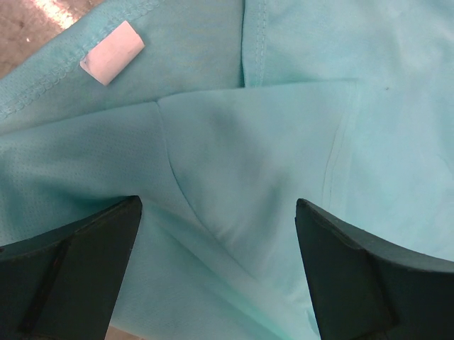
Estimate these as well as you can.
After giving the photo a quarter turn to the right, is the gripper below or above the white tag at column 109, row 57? below
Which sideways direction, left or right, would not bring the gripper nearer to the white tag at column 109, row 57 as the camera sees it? right
